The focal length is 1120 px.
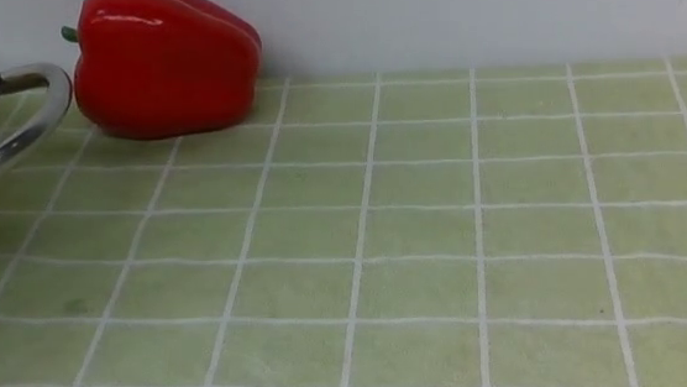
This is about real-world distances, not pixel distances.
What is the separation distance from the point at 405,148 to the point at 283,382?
0.148 meters

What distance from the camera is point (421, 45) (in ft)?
1.690

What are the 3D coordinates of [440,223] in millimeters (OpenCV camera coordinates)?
(34, 11, 403)

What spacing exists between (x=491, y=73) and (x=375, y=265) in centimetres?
15.9

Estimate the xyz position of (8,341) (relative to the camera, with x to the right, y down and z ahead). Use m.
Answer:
(-0.109, 0.048, 0.355)

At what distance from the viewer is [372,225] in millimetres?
404

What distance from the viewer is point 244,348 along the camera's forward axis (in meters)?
0.347

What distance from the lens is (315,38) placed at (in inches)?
20.33

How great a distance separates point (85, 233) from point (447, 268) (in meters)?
0.135

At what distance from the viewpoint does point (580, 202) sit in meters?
0.409

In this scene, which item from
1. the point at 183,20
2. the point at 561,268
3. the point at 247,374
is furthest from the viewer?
the point at 183,20

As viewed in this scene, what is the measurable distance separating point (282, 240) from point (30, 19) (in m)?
0.200

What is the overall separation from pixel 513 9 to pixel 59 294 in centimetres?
24.3

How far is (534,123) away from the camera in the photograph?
46.4cm

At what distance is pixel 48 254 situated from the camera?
0.400 m

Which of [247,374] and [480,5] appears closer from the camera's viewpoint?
[247,374]

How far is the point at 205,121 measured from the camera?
472 mm

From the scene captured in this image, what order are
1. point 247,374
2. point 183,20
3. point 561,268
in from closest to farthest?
point 247,374, point 561,268, point 183,20

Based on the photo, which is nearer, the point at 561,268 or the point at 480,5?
the point at 561,268

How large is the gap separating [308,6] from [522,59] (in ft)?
0.326

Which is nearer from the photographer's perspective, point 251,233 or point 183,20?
point 251,233

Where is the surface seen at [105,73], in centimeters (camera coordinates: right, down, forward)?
(-9.7, -4.9, 45.3)

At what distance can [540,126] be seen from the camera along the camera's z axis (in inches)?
18.16
